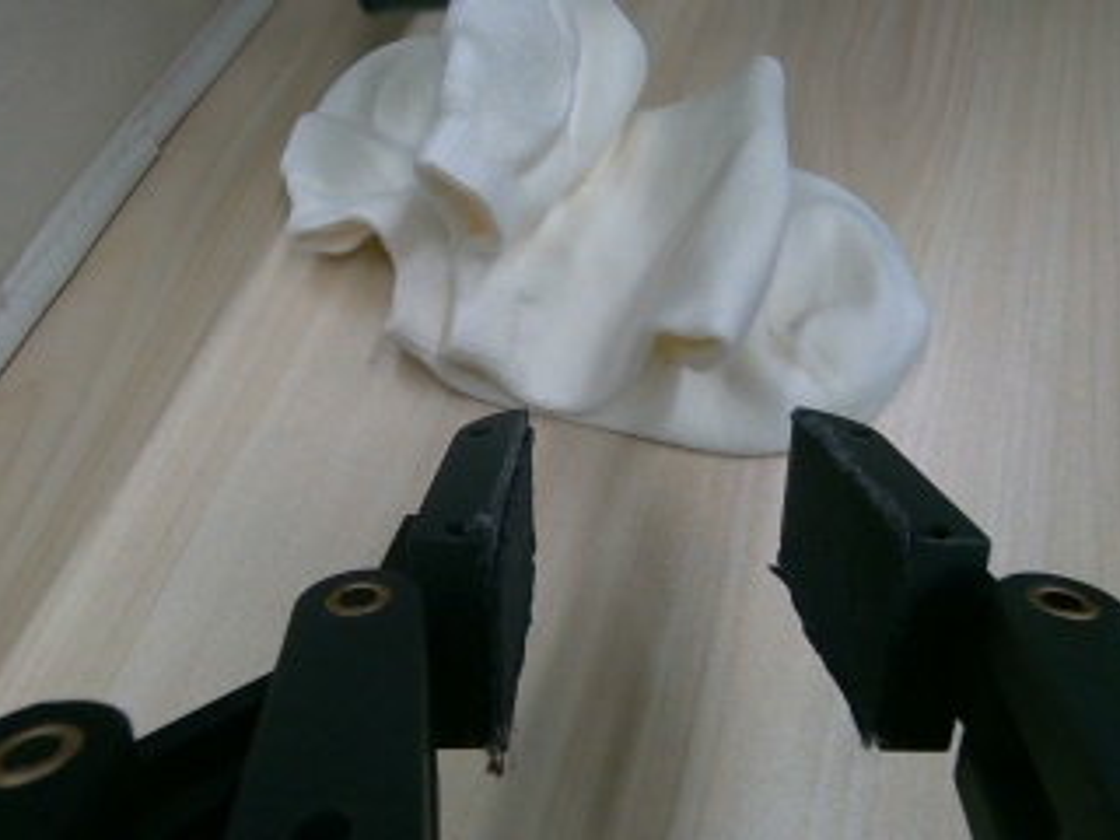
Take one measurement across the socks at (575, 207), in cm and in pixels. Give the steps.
True span ≈ 15.1 cm
Endpoints: (288, 143), (916, 285)
Span in pixels = √((916 - 288)² + (285 - 143)²) = 644 px
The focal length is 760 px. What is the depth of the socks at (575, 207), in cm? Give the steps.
Distance from the camera = focal length × true span / span in pixels = 760 × 15.1 / 644 = 17.8 cm
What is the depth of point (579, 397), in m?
0.167
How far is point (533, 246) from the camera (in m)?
0.180
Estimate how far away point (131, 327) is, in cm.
16.9
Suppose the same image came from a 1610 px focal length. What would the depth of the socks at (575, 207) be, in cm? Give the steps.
Distance from the camera = focal length × true span / span in pixels = 1610 × 15.1 / 644 = 37.8 cm
